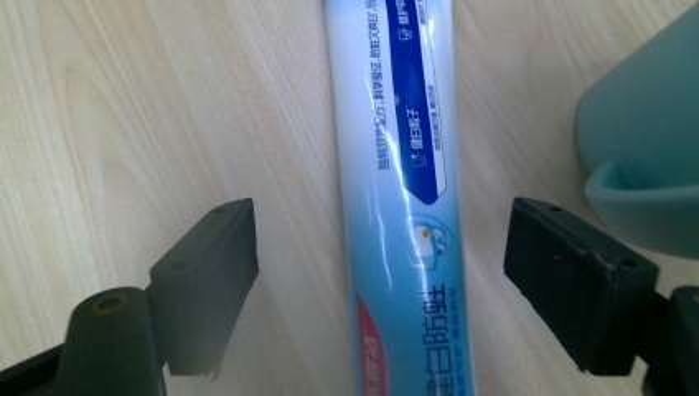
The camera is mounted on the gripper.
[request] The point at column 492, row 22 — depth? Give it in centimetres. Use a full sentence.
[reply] The point at column 492, row 22 is at a depth of 15.2 cm.
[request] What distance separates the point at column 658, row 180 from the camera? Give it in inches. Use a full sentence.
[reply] Seen from the camera, the point at column 658, row 180 lies at a depth of 4.3 in.
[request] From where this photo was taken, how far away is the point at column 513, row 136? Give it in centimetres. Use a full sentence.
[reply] The point at column 513, row 136 is at a depth of 14.5 cm.
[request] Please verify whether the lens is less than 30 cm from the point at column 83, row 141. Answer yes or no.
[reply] yes
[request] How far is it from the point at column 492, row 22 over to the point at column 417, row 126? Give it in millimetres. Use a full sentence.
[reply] The real-world distance between the point at column 492, row 22 and the point at column 417, row 126 is approximately 78 mm.
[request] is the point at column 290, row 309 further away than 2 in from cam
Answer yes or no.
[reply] yes
